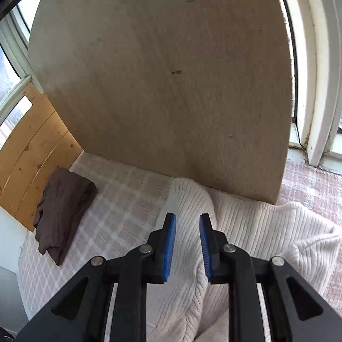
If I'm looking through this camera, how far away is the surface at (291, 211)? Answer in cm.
Estimated at 11.3 cm.
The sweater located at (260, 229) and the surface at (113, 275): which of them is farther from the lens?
The more distant is the sweater located at (260, 229).
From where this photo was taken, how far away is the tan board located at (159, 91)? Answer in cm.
Roughly 12.5 cm.
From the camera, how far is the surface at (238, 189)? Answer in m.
Close to 0.149 m.
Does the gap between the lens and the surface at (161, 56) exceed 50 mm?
yes
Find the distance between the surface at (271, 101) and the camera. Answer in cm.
It's 8.0 cm away.
